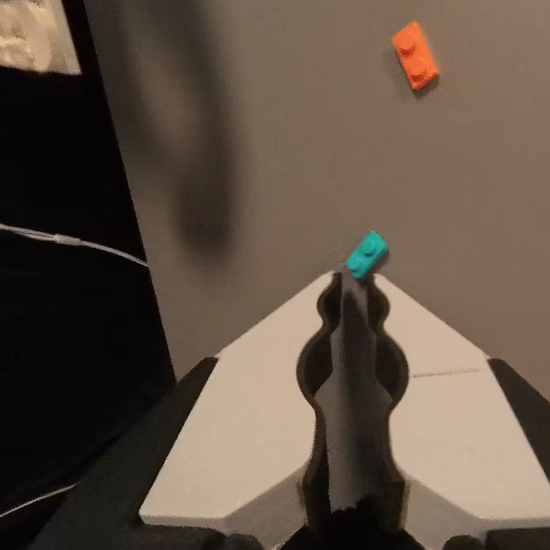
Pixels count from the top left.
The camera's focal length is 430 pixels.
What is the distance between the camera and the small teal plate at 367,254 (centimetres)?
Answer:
14.6 cm
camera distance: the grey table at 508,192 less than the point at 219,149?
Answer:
yes
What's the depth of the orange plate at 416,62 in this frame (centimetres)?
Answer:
12.6 cm
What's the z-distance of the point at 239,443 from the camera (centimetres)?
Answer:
7.6 cm
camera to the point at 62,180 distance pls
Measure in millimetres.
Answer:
246 mm
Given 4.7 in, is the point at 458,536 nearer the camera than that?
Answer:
yes
